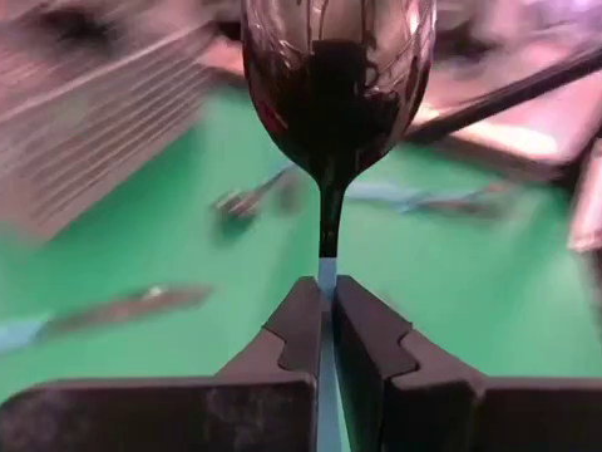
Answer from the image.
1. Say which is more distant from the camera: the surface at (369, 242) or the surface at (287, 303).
surface at (369, 242)
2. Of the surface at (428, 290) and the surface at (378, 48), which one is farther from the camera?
surface at (428, 290)
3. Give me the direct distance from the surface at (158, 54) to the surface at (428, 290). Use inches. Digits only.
14.7
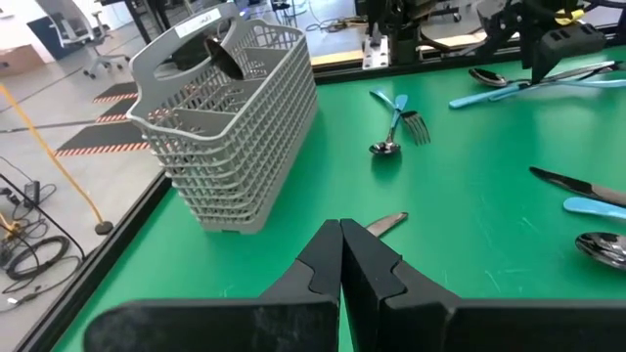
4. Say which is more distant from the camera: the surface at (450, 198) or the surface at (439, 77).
surface at (439, 77)
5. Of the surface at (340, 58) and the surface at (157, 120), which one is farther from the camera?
surface at (340, 58)
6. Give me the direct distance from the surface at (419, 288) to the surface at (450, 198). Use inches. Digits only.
12.5
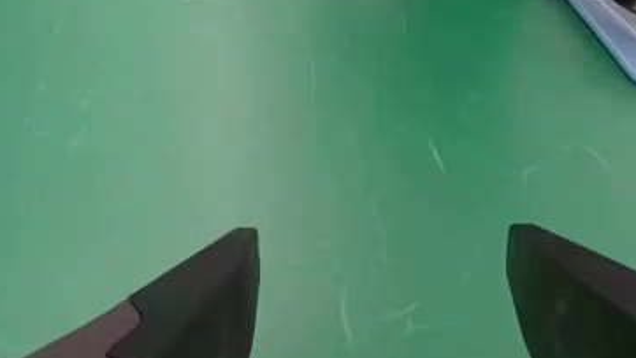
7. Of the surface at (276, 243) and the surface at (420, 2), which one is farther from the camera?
surface at (420, 2)
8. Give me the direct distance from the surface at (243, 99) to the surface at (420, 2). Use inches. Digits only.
3.7
